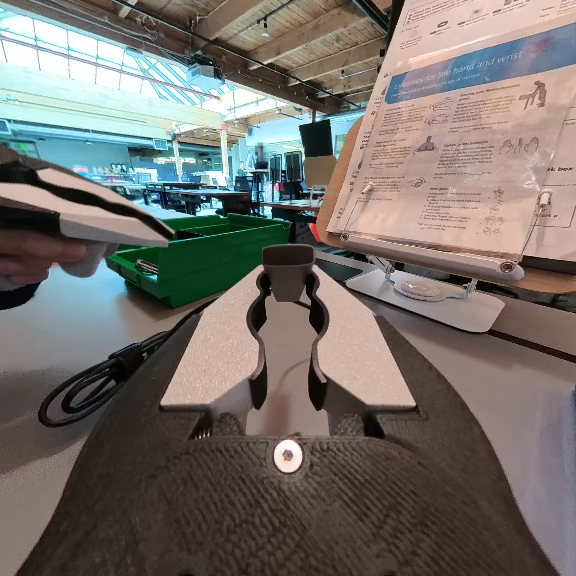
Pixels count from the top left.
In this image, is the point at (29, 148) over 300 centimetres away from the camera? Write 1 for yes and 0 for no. 1
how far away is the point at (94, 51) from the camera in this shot The point at (94, 51) lies at roughly 431.7 centimetres from the camera.
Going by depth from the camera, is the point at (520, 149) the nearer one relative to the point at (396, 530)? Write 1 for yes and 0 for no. 0
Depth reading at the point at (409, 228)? The camera sees the point at (409, 228) at a depth of 32.0 centimetres.
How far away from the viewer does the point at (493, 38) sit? Looking through the camera, the point at (493, 38) is about 31.3 centimetres away.
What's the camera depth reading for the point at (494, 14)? The estimated depth of the point at (494, 14) from the camera is 32.6 centimetres.
